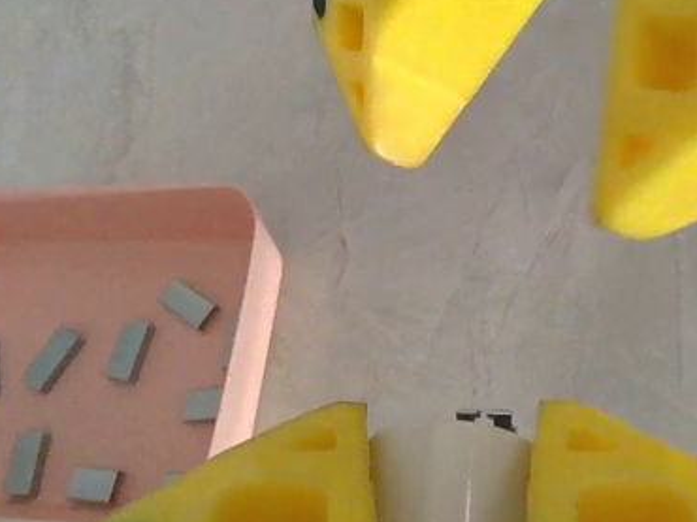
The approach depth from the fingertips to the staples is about 187 millimeters.
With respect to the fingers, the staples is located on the left.
